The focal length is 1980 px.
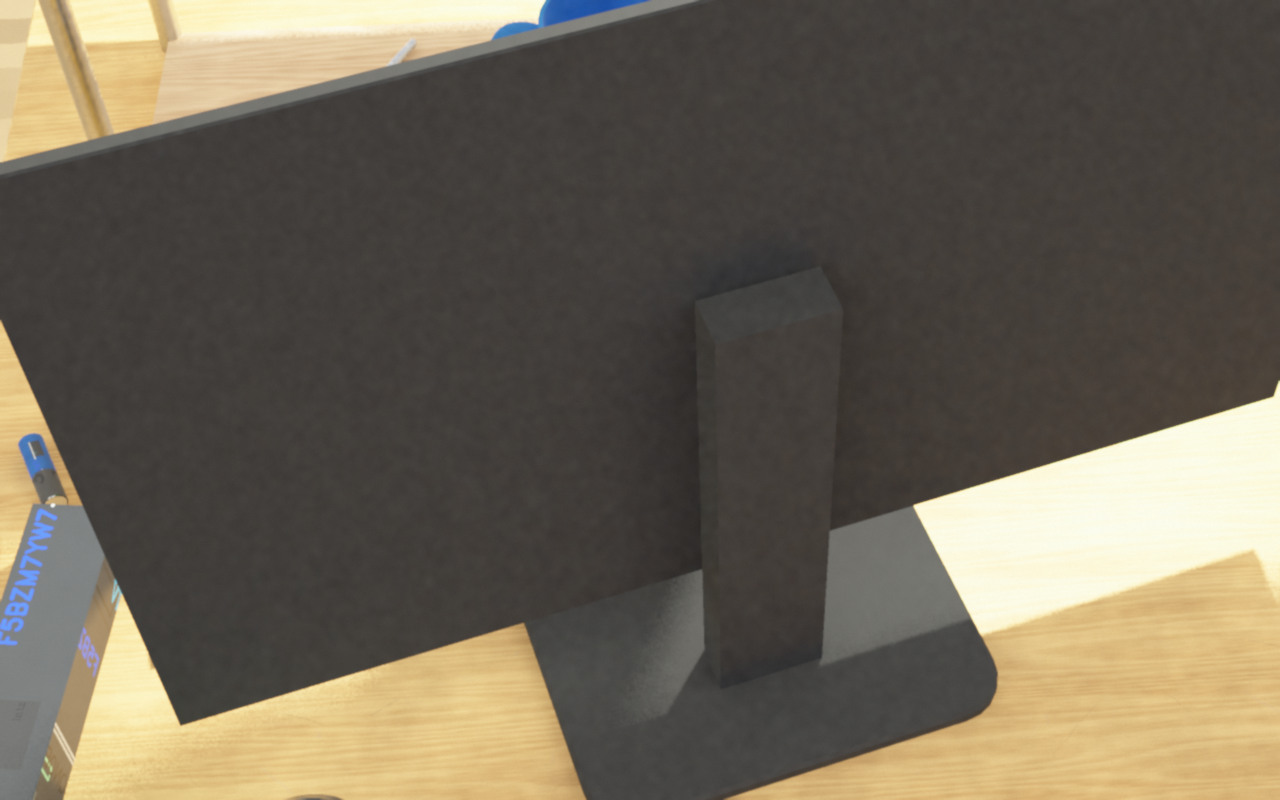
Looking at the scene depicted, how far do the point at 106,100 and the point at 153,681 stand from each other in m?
0.458

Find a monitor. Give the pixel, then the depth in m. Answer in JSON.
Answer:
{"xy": [647, 349], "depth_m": 0.825}

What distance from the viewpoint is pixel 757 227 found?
790 mm

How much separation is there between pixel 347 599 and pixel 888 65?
0.343 m

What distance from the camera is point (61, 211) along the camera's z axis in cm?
67.0

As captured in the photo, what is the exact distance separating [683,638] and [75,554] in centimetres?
32.2

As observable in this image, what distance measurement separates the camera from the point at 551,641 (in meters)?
1.026

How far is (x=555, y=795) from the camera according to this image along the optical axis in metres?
0.982

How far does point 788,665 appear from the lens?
1.008 meters

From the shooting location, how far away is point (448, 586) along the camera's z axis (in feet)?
2.975

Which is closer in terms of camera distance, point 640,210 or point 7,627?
point 640,210

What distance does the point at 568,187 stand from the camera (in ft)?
2.424

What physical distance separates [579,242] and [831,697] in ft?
1.110

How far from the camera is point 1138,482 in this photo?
1087mm

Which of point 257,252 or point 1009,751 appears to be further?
point 1009,751

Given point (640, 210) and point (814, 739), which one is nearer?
point (640, 210)

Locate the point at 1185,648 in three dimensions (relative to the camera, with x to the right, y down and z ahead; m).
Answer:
(0.281, 0.128, 1.020)

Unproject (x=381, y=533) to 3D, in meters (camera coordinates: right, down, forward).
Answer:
(-0.112, 0.058, 0.861)
